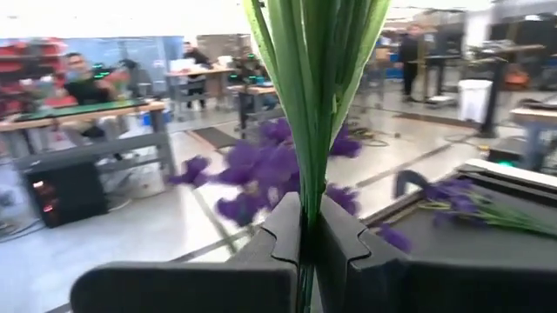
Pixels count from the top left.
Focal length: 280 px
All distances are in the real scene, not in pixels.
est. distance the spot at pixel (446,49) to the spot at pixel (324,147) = 18 ft
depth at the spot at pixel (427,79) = 15 ft
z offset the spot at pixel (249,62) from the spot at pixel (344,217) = 13 ft
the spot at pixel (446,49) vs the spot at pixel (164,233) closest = the spot at pixel (164,233)
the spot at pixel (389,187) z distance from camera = 9 ft
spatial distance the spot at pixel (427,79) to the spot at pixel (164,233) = 15 ft
